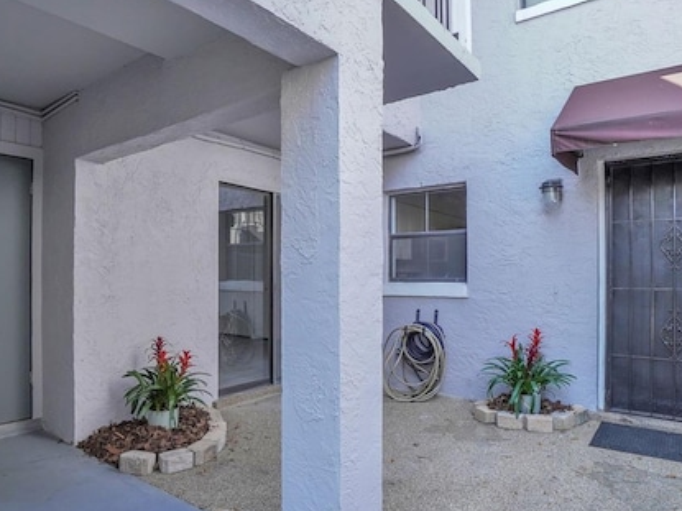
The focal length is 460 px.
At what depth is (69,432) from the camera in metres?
3.40

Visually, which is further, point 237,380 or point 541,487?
point 237,380

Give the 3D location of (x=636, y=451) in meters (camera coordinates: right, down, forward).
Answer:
(2.16, 1.44, 3.37)

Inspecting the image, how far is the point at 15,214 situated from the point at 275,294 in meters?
2.48

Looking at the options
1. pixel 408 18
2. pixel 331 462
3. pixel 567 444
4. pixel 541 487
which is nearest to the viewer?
pixel 331 462

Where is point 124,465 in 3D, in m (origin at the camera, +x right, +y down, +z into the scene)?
(-1.43, 1.39, 2.96)

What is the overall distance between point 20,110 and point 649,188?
5362 millimetres

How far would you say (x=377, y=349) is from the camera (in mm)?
2108

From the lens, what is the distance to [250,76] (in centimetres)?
234

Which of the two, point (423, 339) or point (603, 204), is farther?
point (423, 339)

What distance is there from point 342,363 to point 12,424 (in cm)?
329

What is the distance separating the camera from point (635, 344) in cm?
414

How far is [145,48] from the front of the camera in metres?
2.63

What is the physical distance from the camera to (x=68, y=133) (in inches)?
141

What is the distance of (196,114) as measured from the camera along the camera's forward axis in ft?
8.58

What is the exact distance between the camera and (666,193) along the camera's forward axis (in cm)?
407

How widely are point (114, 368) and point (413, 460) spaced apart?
7.90 feet

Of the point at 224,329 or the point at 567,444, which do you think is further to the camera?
the point at 224,329

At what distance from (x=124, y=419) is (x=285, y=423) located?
2.30 meters

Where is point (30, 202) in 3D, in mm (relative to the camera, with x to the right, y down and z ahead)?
(-2605, -432, 3850)

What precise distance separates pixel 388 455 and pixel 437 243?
256 centimetres

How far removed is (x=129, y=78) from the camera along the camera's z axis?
10.2 feet

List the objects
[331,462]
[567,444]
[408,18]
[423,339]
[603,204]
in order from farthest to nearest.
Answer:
[423,339], [603,204], [567,444], [408,18], [331,462]
